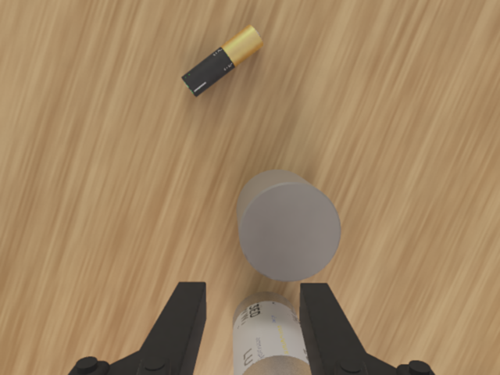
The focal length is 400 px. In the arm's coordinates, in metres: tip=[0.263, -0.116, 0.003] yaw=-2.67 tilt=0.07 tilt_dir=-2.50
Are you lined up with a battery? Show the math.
Battery: pixel (223, 60)
Spot straight below the gripper: (245, 251)
Gap right in the image ≈ -0.012 m
Gap up in the image ≈ 0.098 m
Image right, in the arm's axes = (cos(yaw), sin(yaw)) = (cos(-2.67), sin(-2.67)) = (-0.891, -0.454)
Image up, in the arm's axes = (-sin(yaw), cos(yaw)) = (0.454, -0.891)
Move = gap right × image right + gap up × image up = -0.012 × (-0.891, -0.454) + 0.098 × (0.454, -0.891) = (0.055, -0.082) m
Goal = tip + move = (0.263, -0.116) + (0.055, -0.082) = (0.318, -0.198) m
Length of the move = √(0.055² + (-0.082)²) = 0.099 m
Lined up (within 0.02 m)? 0.099 ≥ 0.02, so no
